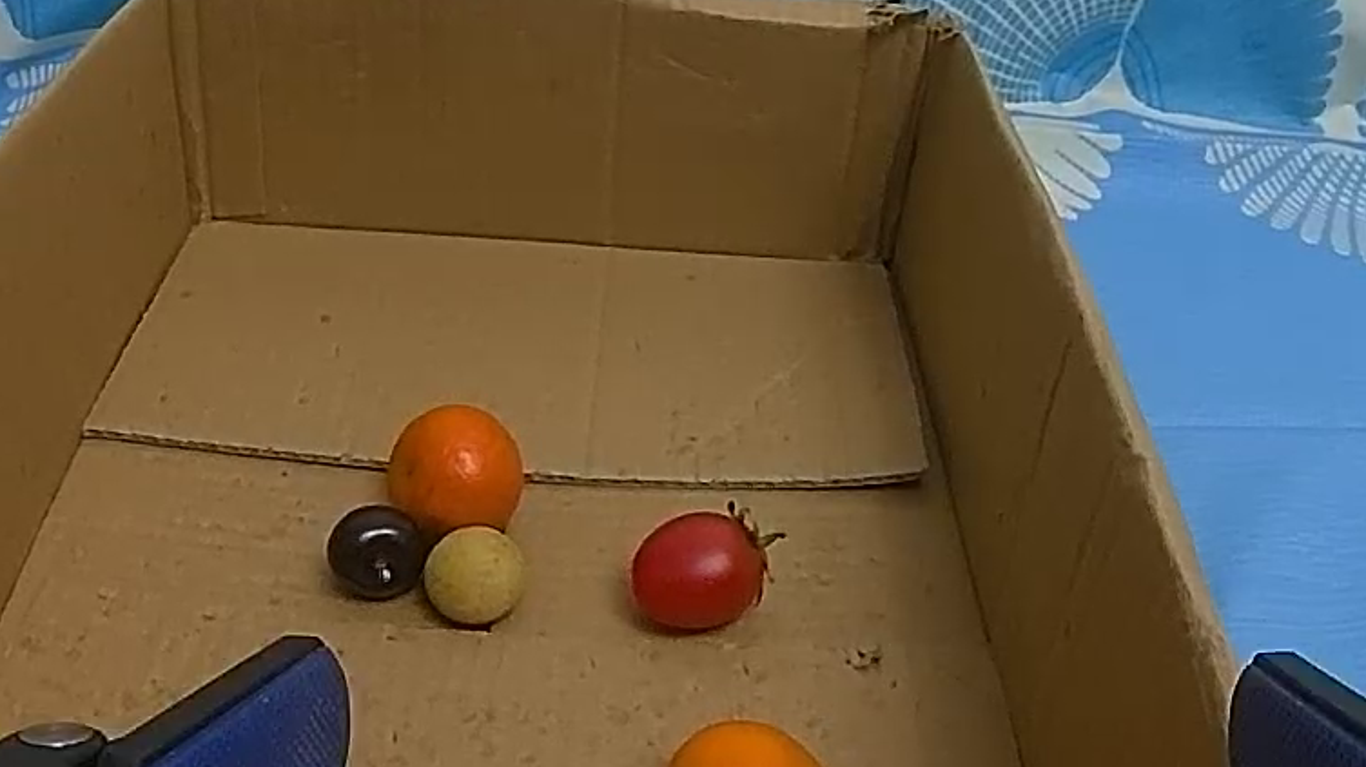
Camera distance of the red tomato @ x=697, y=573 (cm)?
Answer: ~34.7 cm.
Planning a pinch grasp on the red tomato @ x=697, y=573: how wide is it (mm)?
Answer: ~35 mm.
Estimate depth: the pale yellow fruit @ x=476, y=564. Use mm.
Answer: ~344 mm.
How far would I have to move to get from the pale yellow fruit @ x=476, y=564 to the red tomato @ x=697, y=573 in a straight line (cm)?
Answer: ~5.8 cm.
